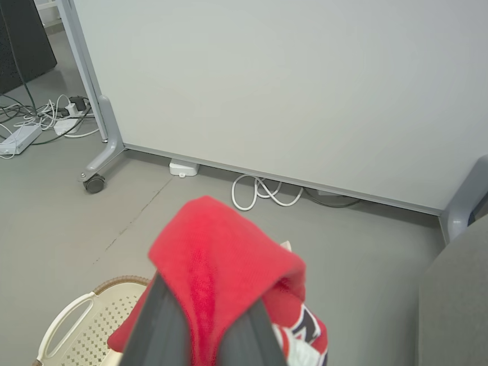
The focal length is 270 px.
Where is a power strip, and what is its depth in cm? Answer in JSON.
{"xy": [14, 140], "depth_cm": 111.1}
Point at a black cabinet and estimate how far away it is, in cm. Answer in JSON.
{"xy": [12, 36], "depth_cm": 156.8}
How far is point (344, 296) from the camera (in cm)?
56.5
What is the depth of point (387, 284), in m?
0.58
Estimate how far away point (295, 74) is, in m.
0.56
